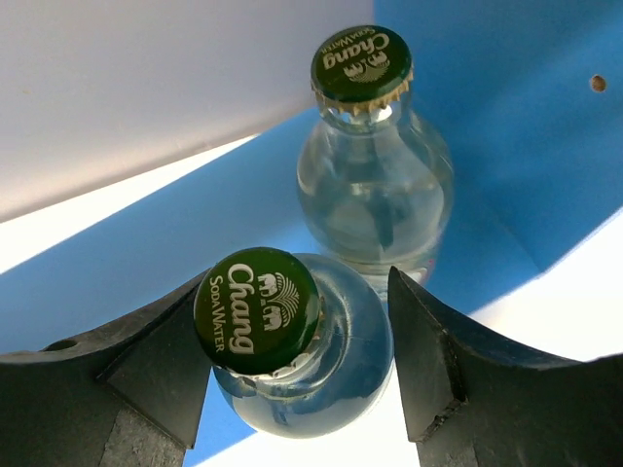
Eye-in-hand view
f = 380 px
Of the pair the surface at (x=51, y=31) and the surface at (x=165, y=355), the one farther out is the surface at (x=51, y=31).
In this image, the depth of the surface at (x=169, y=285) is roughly 272 mm.
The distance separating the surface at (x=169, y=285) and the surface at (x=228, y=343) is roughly 201 mm.
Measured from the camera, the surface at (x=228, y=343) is 90 mm away.
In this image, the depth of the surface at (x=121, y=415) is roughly 74 mm.
